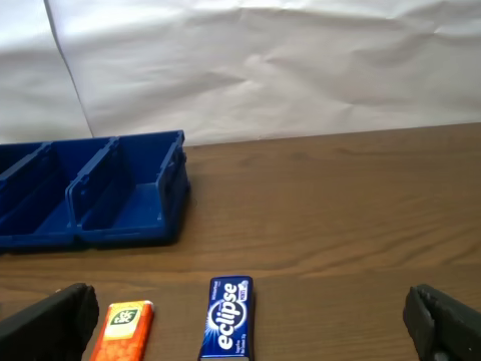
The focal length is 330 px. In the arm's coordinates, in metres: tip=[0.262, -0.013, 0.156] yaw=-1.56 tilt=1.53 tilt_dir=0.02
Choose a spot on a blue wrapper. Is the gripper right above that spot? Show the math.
Blue wrapper: at (227, 344)
Going straight down, the gripper lands: below the picture
Offset right in the picture ≈ -0.034 m
Offset up in the picture ≈ 0.077 m
Picture right, in the arm's axes = (cos(yaw), sin(yaw)) = (cos(-1.56), sin(-1.56)) = (0.011, -1.000)
Picture up, in the arm's axes = (-sin(yaw), cos(yaw)) = (1.000, 0.011)
Move = offset right × picture right + offset up × picture up = -0.034 × (0.011, -1.000) + 0.077 × (1.000, 0.011) = (0.077, 0.035) m
Target = tip + move = (0.262, -0.013) + (0.077, 0.035) = (0.339, 0.022) m
Distance to move = √(0.077² + 0.035²) = 0.085 m
Lined up (within 0.02 m)? 0.085 ≥ 0.02, so no
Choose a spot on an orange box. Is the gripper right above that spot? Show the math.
Orange box: at (120, 346)
Going straight down, the gripper lands: below the picture
Offset right in the picture ≈ -0.120 m
Offset up in the picture ≈ 0.081 m
Picture right, in the arm's axes = (cos(yaw), sin(yaw)) = (cos(-1.56), sin(-1.56)) = (0.011, -1.000)
Picture up, in the arm's axes = (-sin(yaw), cos(yaw)) = (1.000, 0.011)
Move = offset right × picture right + offset up × picture up = -0.120 × (0.011, -1.000) + 0.081 × (1.000, 0.011) = (0.080, 0.121) m
Target = tip + move = (0.262, -0.013) + (0.080, 0.121) = (0.342, 0.108) m
Distance to move = √(0.080² + 0.121²) = 0.145 m
Lined up (within 0.02 m)? 0.145 ≥ 0.02, so no
